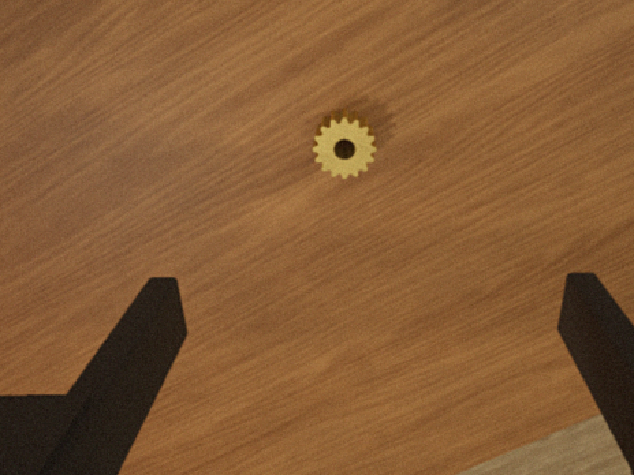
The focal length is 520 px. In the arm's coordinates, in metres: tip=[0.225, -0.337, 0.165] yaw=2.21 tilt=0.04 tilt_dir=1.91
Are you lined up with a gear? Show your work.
Gear: pixel (345, 154)
Going straight down, the gripper lands at: (358, 135)
Error right in the picture ≈ -0.007 m
Error up in the picture ≈ -0.012 m
Picture right, in the arm's axes = (cos(yaw), sin(yaw)) = (cos(2.21), sin(2.21)) = (-0.597, 0.803)
Picture up, in the arm's axes = (-sin(yaw), cos(yaw)) = (-0.803, -0.597)
Move = error right × picture right + error up × picture up = -0.007 × (-0.597, 0.803) + (-0.012) × (-0.803, -0.597) = (0.014, 0.002) m
Goal = tip + move = (0.225, -0.337) + (0.014, 0.002) = (0.239, -0.335) m
Length of the move = √(0.014² + 0.002²) = 0.014 m
Lined up (within 0.02 m)? 0.014 < 0.02, so yes
